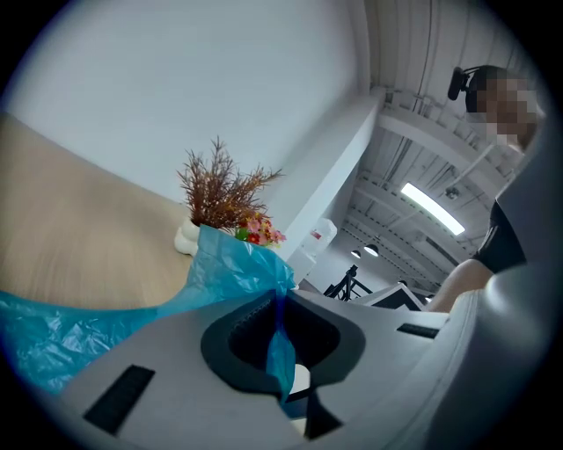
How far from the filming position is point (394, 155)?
1798 millimetres

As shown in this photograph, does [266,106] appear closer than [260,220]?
No

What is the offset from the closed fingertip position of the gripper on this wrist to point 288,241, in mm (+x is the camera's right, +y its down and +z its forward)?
(49, 94, 922)

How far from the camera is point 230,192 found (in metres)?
0.285

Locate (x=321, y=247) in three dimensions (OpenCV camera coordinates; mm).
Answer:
(465, 285, 1467)

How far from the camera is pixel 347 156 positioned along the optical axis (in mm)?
1022

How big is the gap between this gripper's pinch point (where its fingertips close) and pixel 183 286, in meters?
0.218

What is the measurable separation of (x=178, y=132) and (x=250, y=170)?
412 millimetres

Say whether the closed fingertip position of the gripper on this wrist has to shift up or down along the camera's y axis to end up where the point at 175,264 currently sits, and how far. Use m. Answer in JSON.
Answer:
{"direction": "down", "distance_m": 0.034}

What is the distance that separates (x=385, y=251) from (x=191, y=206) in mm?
5626

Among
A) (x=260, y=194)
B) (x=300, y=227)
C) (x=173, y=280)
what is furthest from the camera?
(x=300, y=227)

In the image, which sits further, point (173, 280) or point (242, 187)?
point (242, 187)

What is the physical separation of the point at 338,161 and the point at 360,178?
2.681 meters

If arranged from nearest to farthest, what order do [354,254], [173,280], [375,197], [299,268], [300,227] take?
[173,280]
[300,227]
[299,268]
[375,197]
[354,254]

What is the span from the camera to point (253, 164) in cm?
70.8

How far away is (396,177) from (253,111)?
117.13 inches

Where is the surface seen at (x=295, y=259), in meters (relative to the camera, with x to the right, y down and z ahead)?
(0.158, 0.412, 1.429)

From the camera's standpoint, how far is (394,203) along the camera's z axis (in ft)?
8.384

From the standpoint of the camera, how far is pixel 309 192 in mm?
899

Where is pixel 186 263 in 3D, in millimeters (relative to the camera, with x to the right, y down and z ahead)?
(-213, 92, 256)

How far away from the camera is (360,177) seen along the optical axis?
2.967 metres

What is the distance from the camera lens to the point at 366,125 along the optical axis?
991mm

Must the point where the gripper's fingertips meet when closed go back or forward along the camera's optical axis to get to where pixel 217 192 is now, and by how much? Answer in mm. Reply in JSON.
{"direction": "forward", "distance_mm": 161}

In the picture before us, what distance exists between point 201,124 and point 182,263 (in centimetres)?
49.9

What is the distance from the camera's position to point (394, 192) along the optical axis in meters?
2.408

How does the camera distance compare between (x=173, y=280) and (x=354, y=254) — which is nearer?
(x=173, y=280)

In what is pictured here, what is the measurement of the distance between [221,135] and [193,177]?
374 millimetres
